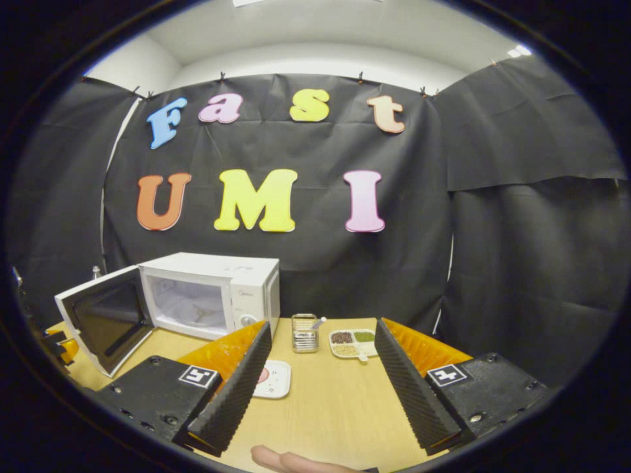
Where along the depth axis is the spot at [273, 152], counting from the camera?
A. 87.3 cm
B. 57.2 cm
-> A.
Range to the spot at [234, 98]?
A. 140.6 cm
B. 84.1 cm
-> B.
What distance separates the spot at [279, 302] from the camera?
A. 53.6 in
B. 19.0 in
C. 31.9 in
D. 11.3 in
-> C.
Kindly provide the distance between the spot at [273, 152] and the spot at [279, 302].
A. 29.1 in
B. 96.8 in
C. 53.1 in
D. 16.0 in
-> A.
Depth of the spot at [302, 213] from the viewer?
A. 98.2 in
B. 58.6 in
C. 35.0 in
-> C.
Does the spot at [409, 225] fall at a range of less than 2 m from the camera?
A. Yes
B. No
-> A.
